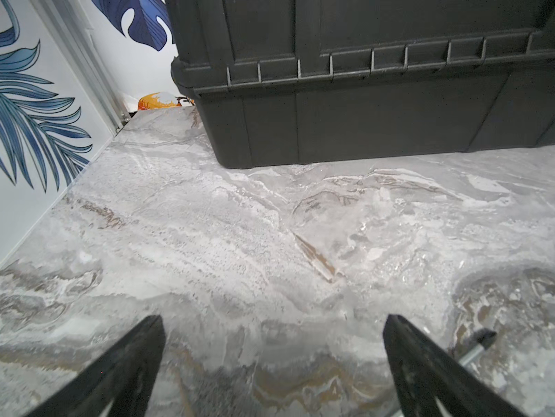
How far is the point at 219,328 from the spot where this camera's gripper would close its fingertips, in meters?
0.083

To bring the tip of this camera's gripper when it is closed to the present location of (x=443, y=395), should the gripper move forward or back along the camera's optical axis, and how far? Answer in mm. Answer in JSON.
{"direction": "back", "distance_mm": 28}

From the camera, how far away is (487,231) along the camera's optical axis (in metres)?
0.197

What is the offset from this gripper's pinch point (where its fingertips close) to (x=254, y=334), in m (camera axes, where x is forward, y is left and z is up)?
(0.063, 0.015, -0.033)

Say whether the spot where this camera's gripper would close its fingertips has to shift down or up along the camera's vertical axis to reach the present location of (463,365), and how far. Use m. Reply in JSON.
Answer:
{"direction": "down", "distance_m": 0.039}

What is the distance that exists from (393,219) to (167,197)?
0.751ft

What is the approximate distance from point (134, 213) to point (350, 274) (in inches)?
8.52

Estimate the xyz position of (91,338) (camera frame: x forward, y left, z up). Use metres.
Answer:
(0.166, 0.130, -0.085)

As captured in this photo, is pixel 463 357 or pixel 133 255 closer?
pixel 463 357

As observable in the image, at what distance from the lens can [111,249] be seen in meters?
0.213

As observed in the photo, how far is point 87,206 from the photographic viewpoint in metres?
0.253

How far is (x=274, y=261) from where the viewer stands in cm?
19.4

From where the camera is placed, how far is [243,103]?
20.0 cm

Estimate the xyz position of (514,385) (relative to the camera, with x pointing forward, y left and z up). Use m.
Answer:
(0.134, -0.130, -0.091)

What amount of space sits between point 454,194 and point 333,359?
0.182m

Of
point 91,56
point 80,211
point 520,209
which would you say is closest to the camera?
point 520,209

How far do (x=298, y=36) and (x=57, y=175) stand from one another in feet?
1.244

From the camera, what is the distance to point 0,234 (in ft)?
0.843

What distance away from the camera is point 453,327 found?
155mm

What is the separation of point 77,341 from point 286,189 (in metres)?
0.199

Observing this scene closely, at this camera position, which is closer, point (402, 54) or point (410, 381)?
point (410, 381)

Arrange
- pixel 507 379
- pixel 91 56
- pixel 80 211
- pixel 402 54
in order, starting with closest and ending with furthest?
pixel 507 379
pixel 402 54
pixel 80 211
pixel 91 56

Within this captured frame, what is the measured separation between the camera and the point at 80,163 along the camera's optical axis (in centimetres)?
36.1

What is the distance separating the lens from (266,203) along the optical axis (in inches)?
9.22

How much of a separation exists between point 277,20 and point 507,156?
10.63 inches

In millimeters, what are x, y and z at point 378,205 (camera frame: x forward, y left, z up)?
(221, -96, 3)

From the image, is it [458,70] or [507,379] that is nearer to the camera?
[507,379]
